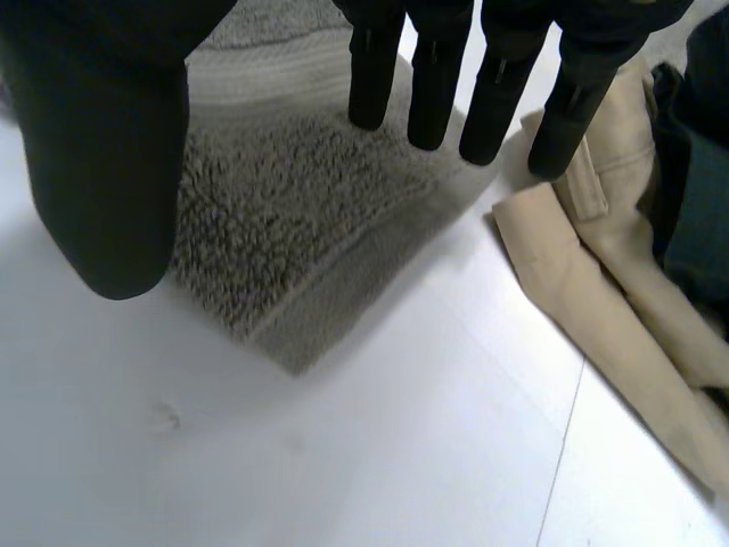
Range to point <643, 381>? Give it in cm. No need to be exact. 21 cm
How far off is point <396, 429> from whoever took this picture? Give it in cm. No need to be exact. 14 cm
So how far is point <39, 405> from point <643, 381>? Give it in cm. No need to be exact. 24 cm
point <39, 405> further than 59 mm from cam yes
